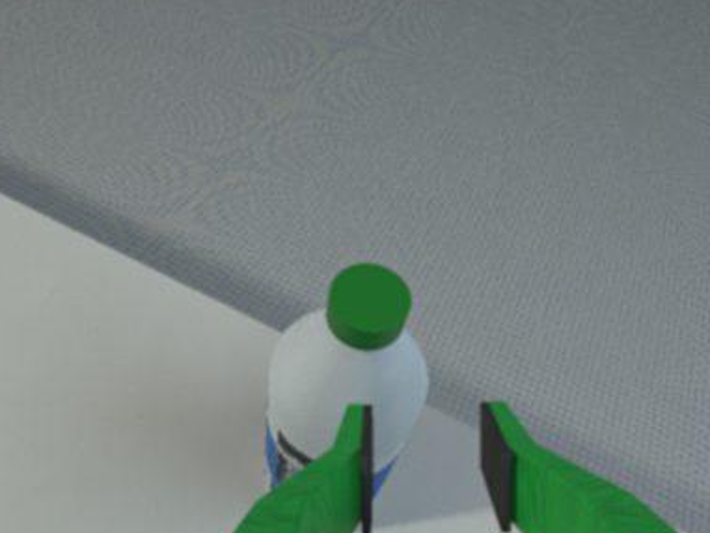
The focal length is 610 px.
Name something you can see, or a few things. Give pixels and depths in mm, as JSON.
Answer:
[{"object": "bottle", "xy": [345, 373], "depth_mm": 230}]

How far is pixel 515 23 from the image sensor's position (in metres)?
2.101

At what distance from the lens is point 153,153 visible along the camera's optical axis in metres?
1.480

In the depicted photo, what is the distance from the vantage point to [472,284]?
1.366m

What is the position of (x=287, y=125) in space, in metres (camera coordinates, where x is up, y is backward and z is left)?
(0.369, -1.606, 0.173)

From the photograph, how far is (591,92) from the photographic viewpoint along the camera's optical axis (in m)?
1.906

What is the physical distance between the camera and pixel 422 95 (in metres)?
1.766

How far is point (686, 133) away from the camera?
184.3cm

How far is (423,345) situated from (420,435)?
87.1 cm

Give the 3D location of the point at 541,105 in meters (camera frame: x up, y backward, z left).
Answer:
(0.494, -1.823, -0.571)

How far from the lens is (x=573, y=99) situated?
1.865 meters

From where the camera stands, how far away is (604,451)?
3.803 feet

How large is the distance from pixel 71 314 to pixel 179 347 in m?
0.073

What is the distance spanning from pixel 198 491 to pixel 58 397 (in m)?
0.102
